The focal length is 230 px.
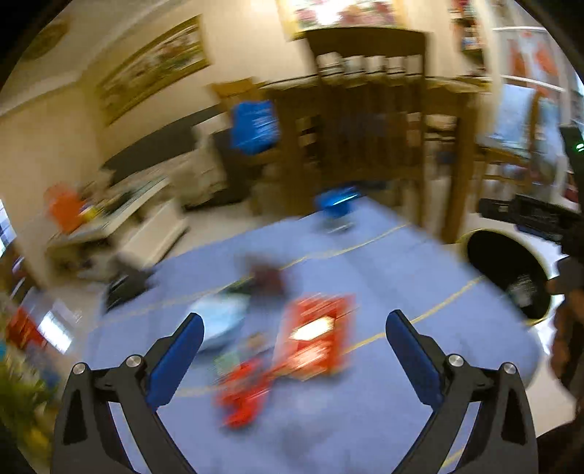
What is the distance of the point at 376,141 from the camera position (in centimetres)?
67.1

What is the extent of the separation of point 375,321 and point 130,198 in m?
1.433

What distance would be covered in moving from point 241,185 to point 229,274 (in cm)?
139.4

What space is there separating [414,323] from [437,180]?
1715 millimetres

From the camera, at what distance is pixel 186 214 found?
177.7cm

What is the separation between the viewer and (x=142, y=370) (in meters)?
0.058

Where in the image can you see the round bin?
(509, 279)

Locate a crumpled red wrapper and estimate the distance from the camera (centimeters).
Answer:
(243, 394), 17.6 centimeters

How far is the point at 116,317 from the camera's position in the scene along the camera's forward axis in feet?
1.032

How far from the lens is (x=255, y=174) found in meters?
1.338

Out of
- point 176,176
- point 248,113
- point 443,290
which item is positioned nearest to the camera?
point 443,290

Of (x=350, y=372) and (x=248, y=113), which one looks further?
(x=248, y=113)

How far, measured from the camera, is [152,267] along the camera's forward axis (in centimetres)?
41.5

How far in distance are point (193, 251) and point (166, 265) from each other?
67 mm

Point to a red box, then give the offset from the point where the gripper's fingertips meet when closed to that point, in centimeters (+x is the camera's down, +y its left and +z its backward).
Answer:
[314, 337], offset (5.5, -2.2, -9.1)

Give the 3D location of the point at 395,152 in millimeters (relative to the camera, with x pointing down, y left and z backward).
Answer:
(-356, -365, -684)

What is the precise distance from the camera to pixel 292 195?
905 mm

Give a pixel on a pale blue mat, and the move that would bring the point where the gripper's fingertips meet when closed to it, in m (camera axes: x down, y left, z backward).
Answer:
(365, 263), offset (-0.019, -0.106, -0.187)

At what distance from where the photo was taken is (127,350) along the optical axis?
254mm

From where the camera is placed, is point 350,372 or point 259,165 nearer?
point 350,372

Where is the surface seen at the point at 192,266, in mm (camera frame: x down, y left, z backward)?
(27, 188, -389)
